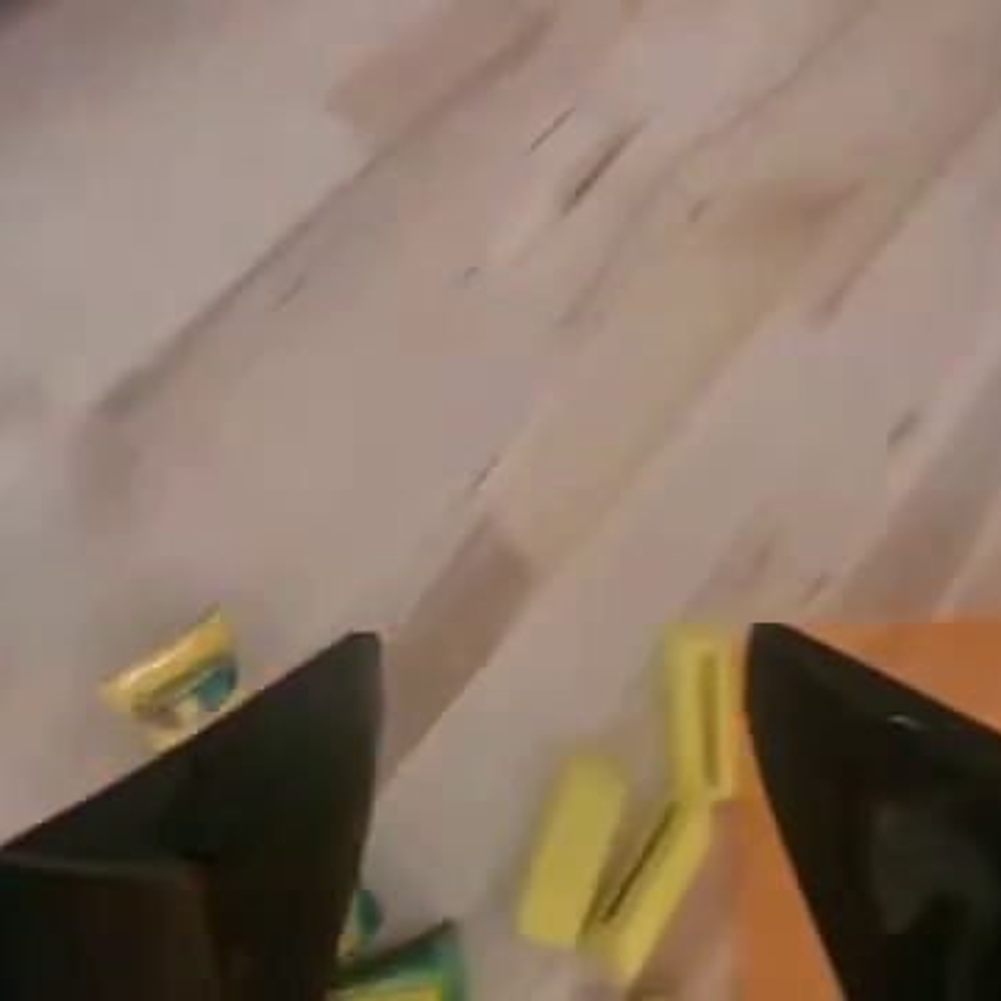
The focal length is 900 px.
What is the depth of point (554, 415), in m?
0.29
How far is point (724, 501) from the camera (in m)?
0.32
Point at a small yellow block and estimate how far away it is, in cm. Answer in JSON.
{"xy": [571, 860], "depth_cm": 27.1}
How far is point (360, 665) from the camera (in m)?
0.10
